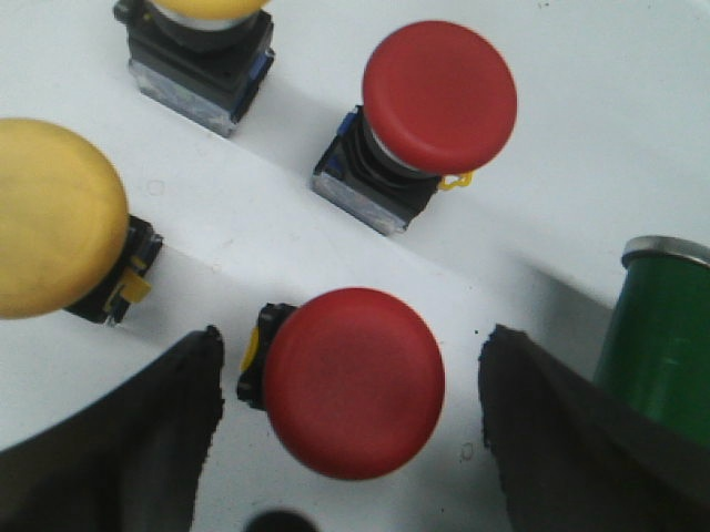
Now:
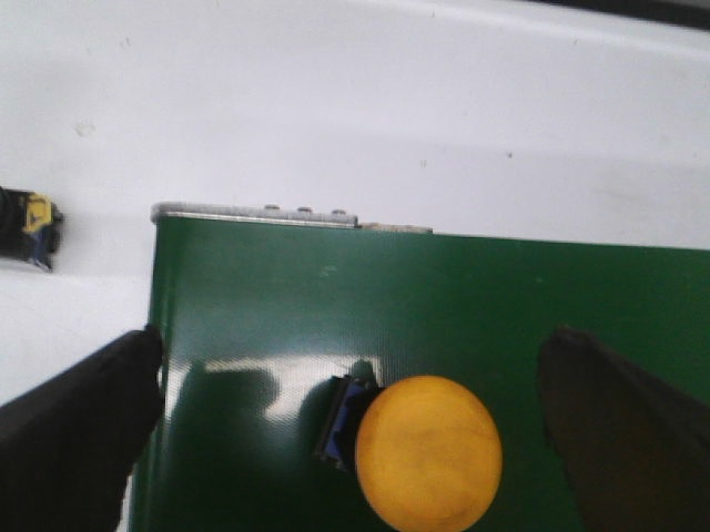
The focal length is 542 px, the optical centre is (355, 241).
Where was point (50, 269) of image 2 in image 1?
[389, 232]
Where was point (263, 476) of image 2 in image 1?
out of view
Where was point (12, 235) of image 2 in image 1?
[426, 185]
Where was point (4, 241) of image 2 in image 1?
[416, 188]
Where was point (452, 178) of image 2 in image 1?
out of view
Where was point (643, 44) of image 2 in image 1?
out of view
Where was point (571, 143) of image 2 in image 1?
out of view
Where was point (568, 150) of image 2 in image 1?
out of view
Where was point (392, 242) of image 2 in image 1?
out of view
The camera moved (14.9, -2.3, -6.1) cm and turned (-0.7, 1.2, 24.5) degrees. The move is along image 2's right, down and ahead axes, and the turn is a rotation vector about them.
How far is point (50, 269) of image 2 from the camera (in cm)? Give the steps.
Match in image 1: (389, 232)
Lens distortion: small
Corrected for the turn = (389, 232) rotated by (0.7, -1.2, -24.5) degrees = (370, 215)
Shift in x = 370 - 50 = 320 px
Pixels from centre = 370 - 355 = 15 px
Depth = (focal length · move right - pixels from centre · move ahead) / shift = (542 · 14.9 - 15 · (-6.1)) / 320 = (8075.8 - (-91.5)) / 320 = 8167.3 / 320 = 25.5 cm
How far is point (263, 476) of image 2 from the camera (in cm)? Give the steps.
Match in image 1: out of view, so can't triangulate
Depth by eye ≈ 19.4 cm
